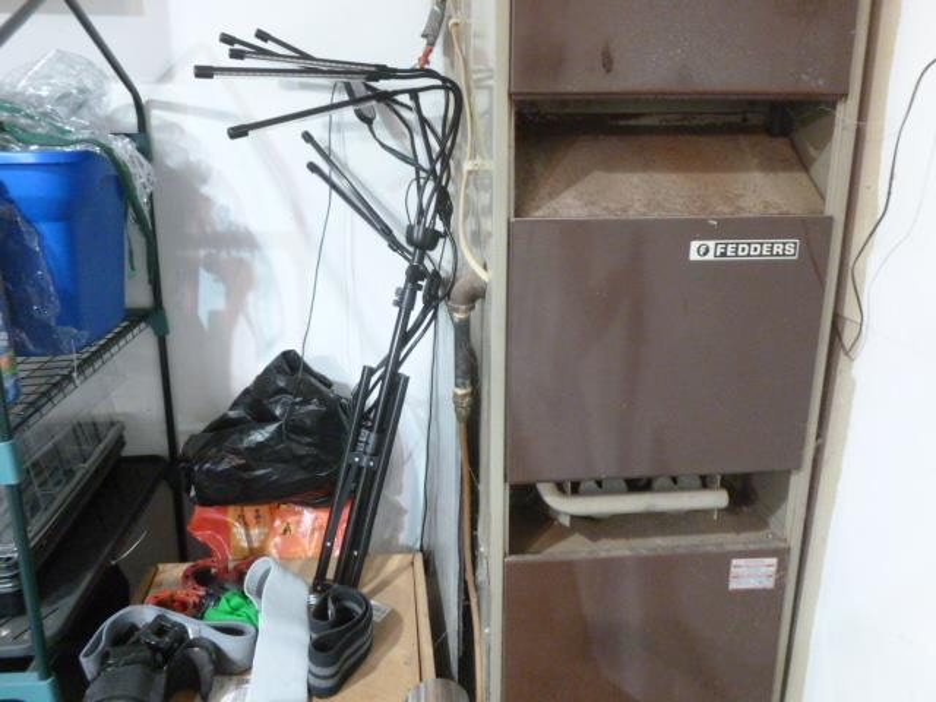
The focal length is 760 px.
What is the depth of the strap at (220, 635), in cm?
101.9
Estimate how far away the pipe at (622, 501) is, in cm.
114.1
